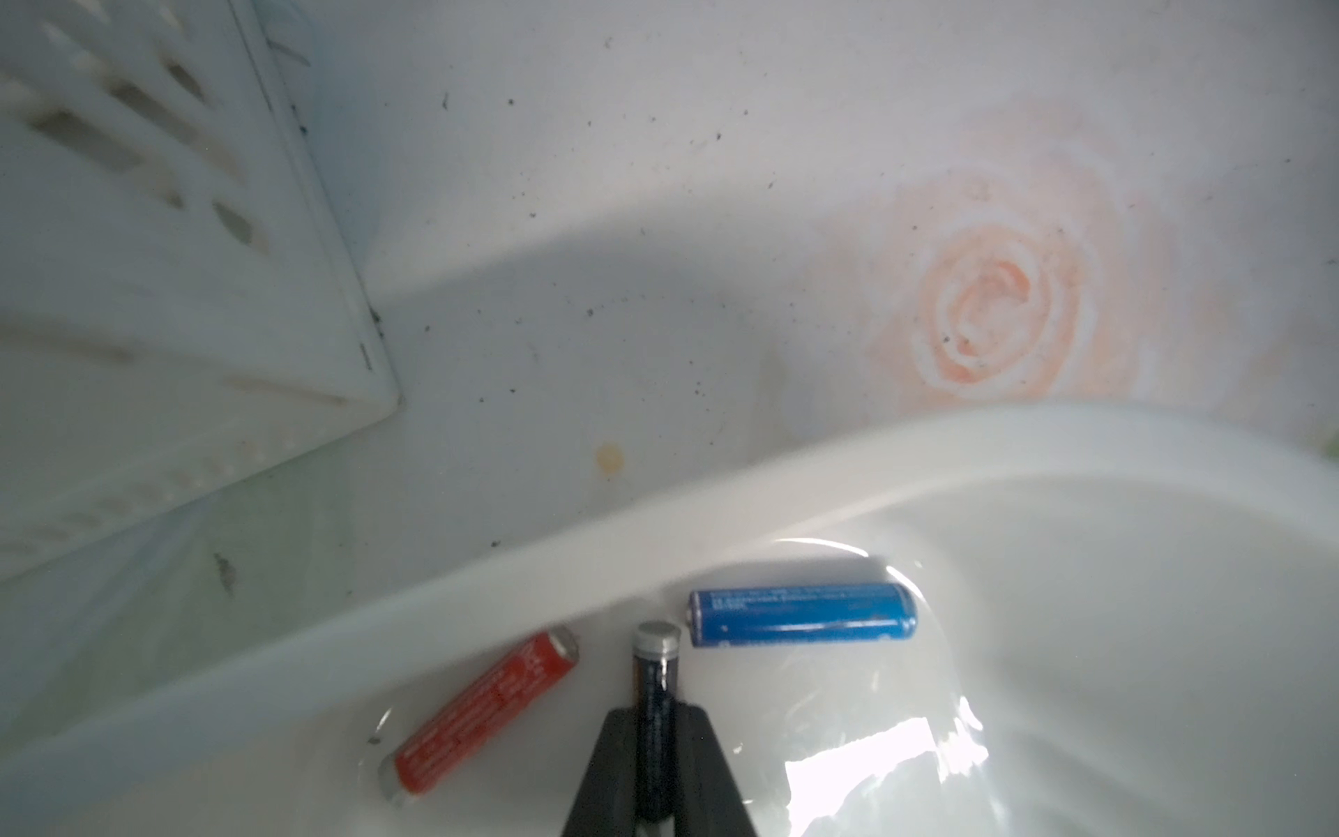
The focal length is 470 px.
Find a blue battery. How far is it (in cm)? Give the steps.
Position in the image: (800, 613)
Edge pixels: (689, 619), (915, 609)
Apparent size = √((915 - 689)² + (619 - 609)²) = 226 px
Physical size ≈ 4.3 cm
Distance from the camera = focal length · physical size / apparent size = 470 · 4.3 / 226 = 8.9 cm
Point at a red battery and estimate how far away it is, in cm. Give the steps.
Position in the image: (480, 715)
Edge pixels: (385, 793), (571, 634)
Apparent size = √((571 - 385)² + (793 - 634)²) = 245 px
Physical size ≈ 4.5 cm
Distance from the camera = focal length · physical size / apparent size = 470 · 4.5 / 245 = 8.6 cm
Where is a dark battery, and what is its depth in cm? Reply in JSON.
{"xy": [655, 676], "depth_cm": 8.8}
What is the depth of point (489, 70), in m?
0.095
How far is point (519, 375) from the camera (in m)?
0.095
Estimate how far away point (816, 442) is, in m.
0.095
